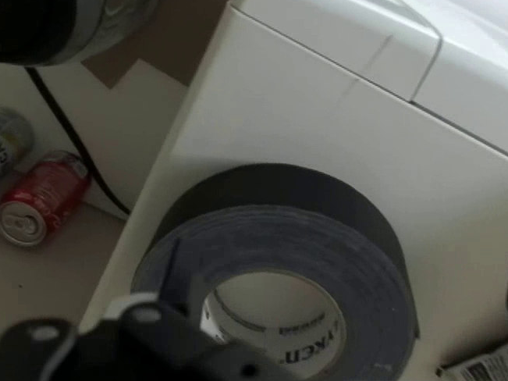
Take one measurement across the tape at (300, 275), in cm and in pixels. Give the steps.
Real size ≈ 14.1 cm
Edge pixels: (168, 210), (416, 321)
Size in the image = √((416 - 168)² + (321 - 210)²) = 272 px
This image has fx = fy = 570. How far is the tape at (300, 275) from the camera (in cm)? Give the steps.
Depth = focal length · real size / size in the image = 570 · 14.1 / 272 = 29.5 cm
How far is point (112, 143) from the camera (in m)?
0.664
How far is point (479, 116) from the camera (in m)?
0.289
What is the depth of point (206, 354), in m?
0.096
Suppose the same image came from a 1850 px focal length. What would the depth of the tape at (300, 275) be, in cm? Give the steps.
Depth = focal length · real size / size in the image = 1850 · 14.1 / 272 = 95.9 cm
